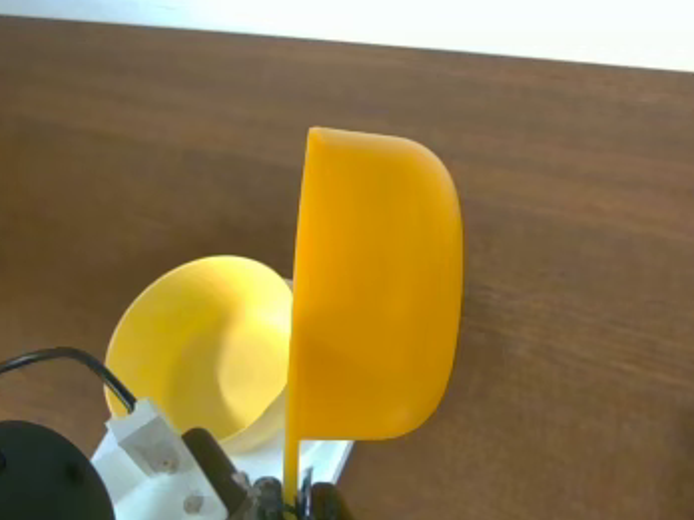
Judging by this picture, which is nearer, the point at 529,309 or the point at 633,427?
the point at 633,427

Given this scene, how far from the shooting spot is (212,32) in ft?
2.203

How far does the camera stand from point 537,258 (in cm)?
43.4

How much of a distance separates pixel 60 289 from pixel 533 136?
0.394m

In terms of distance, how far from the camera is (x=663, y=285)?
1.324 ft

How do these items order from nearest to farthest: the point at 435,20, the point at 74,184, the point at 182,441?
the point at 182,441 < the point at 435,20 < the point at 74,184

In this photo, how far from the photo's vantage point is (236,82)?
0.614m

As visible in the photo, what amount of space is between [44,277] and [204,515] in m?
0.355

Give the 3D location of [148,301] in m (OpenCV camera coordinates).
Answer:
(-0.121, 0.026, 0.387)

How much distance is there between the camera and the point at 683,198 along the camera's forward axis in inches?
17.08

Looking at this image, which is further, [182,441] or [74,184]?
[74,184]

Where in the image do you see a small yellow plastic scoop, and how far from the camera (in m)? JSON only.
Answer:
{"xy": [373, 287], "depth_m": 0.100}

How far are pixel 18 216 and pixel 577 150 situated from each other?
19.14 inches

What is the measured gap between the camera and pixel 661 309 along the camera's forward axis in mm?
396

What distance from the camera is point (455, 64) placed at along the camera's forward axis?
1.820ft

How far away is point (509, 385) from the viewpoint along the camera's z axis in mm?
391

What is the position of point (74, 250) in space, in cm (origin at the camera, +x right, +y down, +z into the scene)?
(-23.5, -0.9, 54.5)

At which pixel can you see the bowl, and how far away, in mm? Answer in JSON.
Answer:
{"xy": [200, 345], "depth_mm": 407}

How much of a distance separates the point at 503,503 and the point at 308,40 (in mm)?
451
